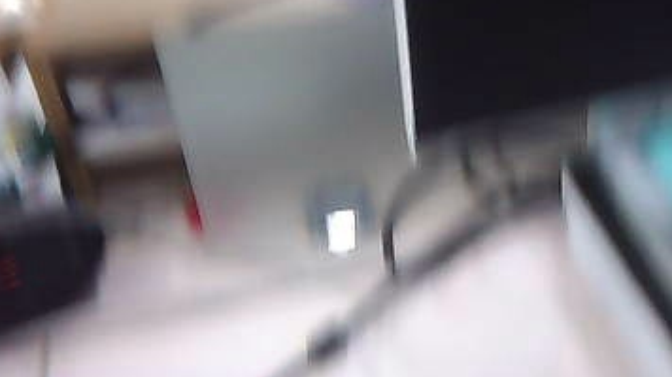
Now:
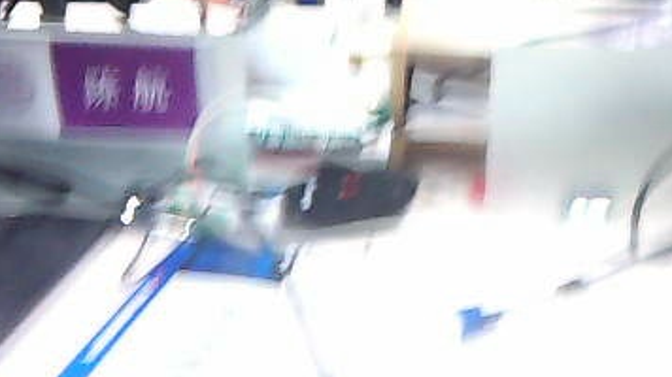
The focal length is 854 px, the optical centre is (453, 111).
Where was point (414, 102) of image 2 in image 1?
[81, 119]
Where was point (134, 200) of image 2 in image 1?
out of view
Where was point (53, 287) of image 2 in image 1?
out of view
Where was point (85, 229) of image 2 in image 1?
out of view
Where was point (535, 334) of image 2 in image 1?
out of view
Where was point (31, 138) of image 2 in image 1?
out of view
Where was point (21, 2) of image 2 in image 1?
out of view
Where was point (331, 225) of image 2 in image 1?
out of view
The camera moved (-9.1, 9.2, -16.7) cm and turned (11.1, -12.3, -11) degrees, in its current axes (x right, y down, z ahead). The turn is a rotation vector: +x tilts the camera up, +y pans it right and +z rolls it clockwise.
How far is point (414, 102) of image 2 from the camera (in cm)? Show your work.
Match in image 1: (81, 119)
Lens distortion: small
Corrected for the turn = (81, 119) rotated by (-11.1, 12.3, 11) degrees = (269, 229)
Disparity in x = 269 - 414 = -145 px
Pixels from centre = 269 - 453 = -184 px
Depth = (focal length * move right - pixels from centre * move ahead) / disparity = (854 * (-9.1) - (-184) * (-16.7)) / (-145) = (-7771.4 - 3072.8) / (-145) = -10844.2 / (-145) = 74.8 cm
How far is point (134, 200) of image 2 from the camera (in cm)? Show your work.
Match in image 1: out of view, so can't triangulate
Depth: about 69.5 cm
